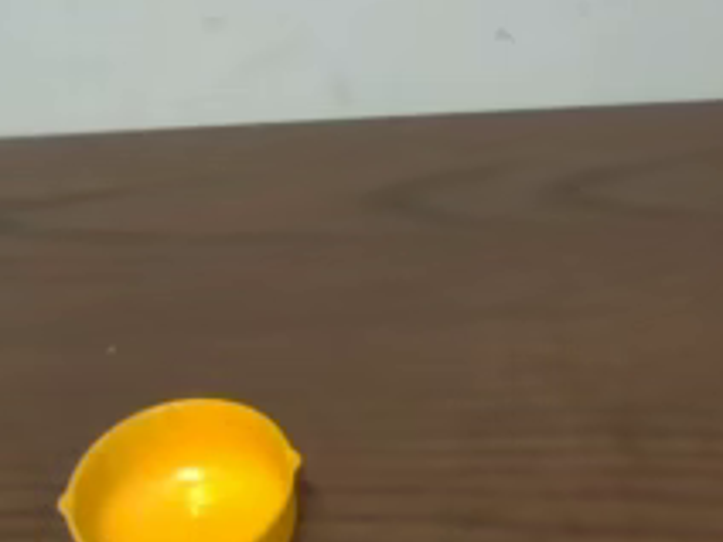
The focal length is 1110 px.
Operator: What depth would a depth sensor at the camera report for the spot at <448, 301>? Give it in mm.
Robot: 436 mm
Operator: Checking: how far is the spot at <499, 322> from my camera right now? Give it in mm.
Robot: 420 mm
Operator: Depth ordering question: the spot at <76, 196> in front of the spot at <479, 250> relative to the camera? True or false?
Robot: False
Operator: What's the distance from my viewpoint to the spot at <523, 223>? Give it in mm.
Robot: 484 mm
Operator: At what distance from the camera does the spot at <417, 352> appear? Give it in mm.
Robot: 408 mm
